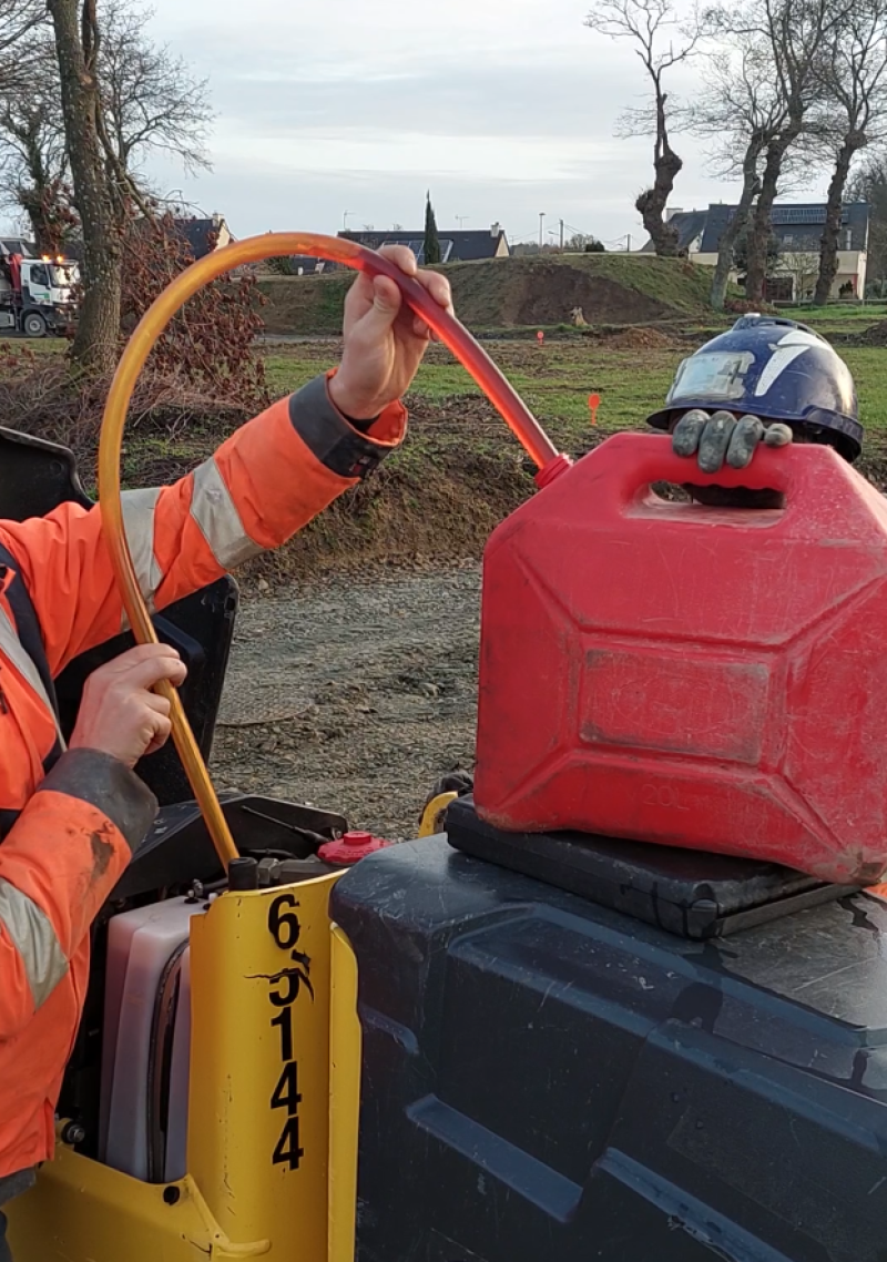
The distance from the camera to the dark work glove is 218 centimeters.
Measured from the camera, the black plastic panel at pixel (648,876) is 208 centimeters away.
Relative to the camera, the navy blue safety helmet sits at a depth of 252 centimeters.
